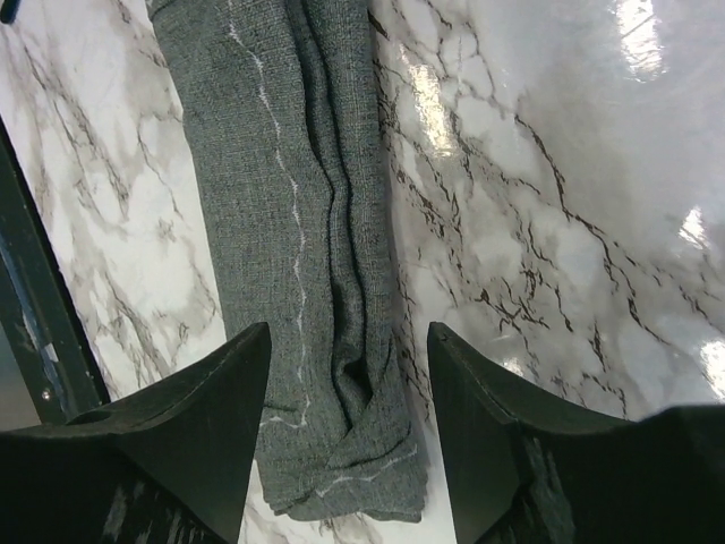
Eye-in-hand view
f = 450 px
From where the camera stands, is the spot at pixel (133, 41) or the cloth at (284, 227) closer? the cloth at (284, 227)
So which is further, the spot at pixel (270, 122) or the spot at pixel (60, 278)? the spot at pixel (60, 278)
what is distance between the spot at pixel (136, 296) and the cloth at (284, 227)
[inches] about 6.2 in
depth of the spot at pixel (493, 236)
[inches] about 6.2 in
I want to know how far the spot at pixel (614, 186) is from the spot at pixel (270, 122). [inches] about 4.7 in
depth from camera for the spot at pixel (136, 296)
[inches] about 11.2 in
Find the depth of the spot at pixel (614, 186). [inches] about 5.2 in
